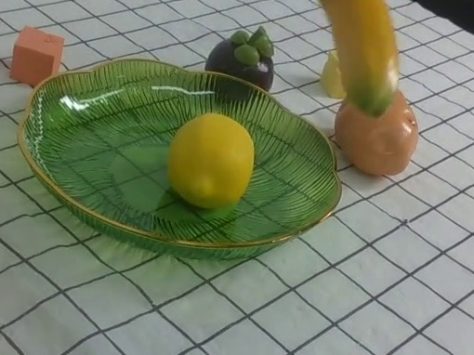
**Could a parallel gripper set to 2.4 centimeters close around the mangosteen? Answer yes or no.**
no

